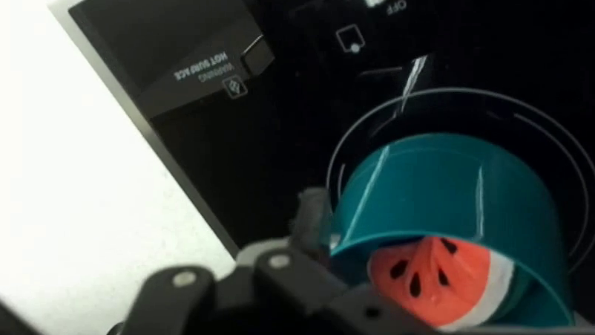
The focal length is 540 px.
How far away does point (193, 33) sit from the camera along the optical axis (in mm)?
270

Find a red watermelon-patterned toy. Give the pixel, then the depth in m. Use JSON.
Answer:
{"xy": [436, 277], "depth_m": 0.249}

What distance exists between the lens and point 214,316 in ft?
0.37

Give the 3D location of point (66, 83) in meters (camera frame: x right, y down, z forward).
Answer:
(-0.127, -0.047, 0.319)

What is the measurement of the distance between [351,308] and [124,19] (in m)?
0.23

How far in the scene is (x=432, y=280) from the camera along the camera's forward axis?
25.1 centimetres

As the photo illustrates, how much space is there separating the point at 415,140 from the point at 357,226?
0.06m

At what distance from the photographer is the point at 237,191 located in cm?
32.5

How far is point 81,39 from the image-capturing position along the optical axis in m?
0.30

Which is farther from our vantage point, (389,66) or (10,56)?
(10,56)

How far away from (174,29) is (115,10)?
3.2 centimetres

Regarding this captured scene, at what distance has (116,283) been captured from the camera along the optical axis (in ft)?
1.38

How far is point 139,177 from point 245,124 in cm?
9.0

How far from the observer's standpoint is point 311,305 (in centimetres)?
9.7

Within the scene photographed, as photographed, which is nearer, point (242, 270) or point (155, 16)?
point (242, 270)

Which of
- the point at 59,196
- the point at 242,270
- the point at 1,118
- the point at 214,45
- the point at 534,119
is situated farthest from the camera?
the point at 59,196

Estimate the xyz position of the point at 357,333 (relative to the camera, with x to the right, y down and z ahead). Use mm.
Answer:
(10, 26, 88)

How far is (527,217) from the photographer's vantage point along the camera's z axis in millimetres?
210
